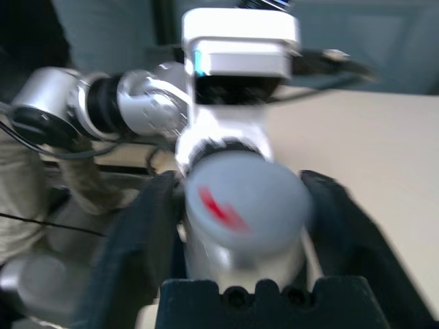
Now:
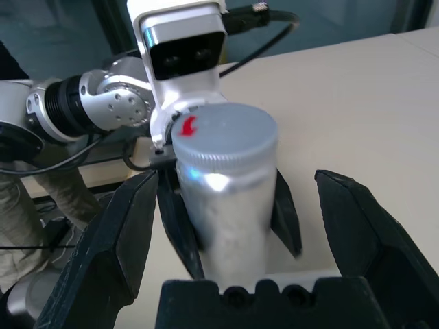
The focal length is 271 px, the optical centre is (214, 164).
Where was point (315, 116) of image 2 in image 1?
[347, 158]
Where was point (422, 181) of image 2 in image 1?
out of view
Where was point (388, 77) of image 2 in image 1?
[430, 133]
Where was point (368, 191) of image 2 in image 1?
on the gripper
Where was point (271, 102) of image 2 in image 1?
[304, 131]
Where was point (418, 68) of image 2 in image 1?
out of view
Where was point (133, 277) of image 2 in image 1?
on the gripper
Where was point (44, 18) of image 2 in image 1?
out of view
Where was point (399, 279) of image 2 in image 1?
on the gripper
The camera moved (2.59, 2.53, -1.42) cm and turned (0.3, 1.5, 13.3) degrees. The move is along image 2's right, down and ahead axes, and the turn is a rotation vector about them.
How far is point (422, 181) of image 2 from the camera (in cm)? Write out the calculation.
In image 1: out of view, so can't triangulate
Depth ≈ 31.0 cm
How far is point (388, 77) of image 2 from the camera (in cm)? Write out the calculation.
In image 1: (430, 133)
Lens distortion: too large to triangulate
Depth ≈ 51.3 cm
